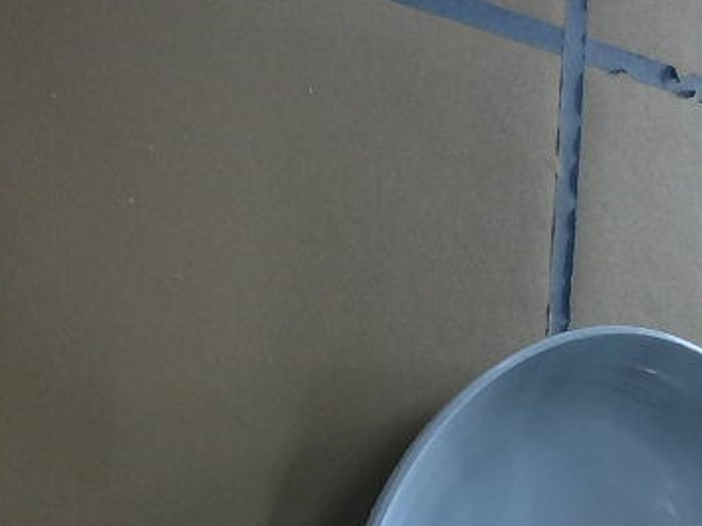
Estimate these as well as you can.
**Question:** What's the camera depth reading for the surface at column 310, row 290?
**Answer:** about 10.6 in

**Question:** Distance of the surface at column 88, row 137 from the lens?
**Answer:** about 9.7 in

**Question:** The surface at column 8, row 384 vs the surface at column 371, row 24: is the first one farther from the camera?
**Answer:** no

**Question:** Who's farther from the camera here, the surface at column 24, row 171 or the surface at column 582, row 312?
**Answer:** the surface at column 582, row 312

